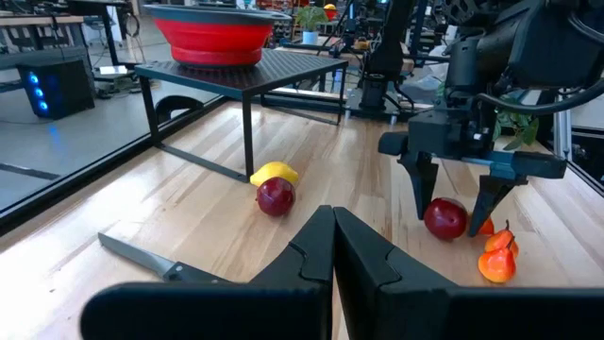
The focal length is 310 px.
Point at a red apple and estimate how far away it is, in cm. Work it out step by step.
Location: (445, 216)
Edges: (437, 236), (454, 201)
Apparent size = √((454 − 437)² + (236 − 201)²) = 39 px
Real size ≈ 4.6 cm
Distance from the camera = focal length × real size / apparent size = 310 × 4.6 / 39 = 36.6 cm
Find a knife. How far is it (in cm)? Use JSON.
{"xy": [173, 270], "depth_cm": 28.4}
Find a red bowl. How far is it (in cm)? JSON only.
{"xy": [217, 37], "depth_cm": 41.8}
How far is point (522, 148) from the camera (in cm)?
62.9
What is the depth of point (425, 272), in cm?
6.2
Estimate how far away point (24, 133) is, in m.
2.532
